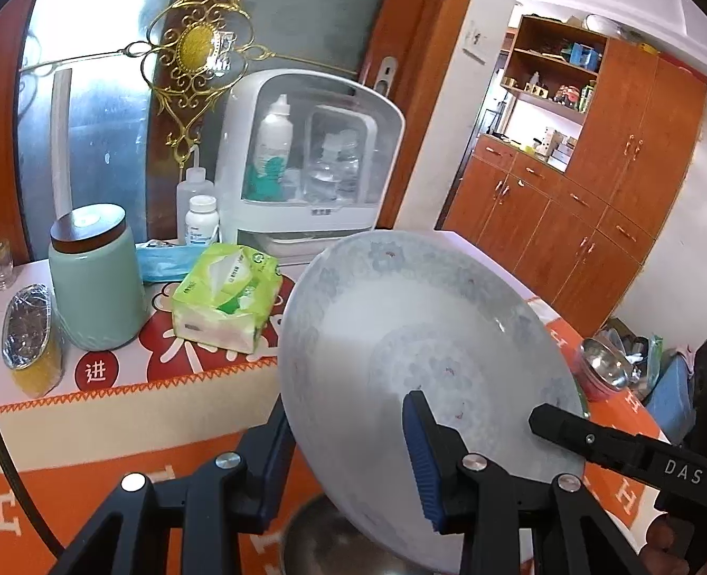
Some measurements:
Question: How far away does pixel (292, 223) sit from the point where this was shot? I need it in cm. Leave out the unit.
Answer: 46.3

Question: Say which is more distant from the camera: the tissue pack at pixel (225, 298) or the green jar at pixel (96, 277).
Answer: tissue pack

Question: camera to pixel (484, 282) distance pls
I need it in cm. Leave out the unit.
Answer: 19.9

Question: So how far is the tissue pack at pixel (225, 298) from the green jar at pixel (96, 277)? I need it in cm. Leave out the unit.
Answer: 14.9

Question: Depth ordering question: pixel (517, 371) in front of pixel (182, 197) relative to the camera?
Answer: Yes

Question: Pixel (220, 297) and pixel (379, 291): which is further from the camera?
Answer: pixel (220, 297)

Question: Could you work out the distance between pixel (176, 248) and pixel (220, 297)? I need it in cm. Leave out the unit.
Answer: 14.4

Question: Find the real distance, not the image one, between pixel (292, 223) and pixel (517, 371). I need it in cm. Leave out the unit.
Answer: 37.2

